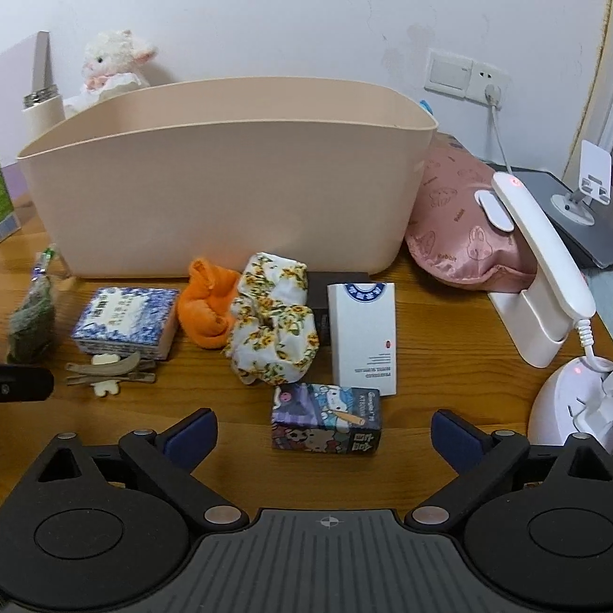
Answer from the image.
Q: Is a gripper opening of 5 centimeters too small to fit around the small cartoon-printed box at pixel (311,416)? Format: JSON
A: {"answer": false}
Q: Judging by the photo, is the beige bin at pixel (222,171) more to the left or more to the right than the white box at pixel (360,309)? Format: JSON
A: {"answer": "left"}
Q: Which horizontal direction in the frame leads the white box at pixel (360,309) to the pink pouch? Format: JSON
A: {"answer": "right"}
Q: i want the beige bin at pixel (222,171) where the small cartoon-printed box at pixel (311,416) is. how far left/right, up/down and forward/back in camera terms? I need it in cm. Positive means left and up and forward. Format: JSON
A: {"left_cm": -5.0, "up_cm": -12.5, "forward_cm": -1.5}
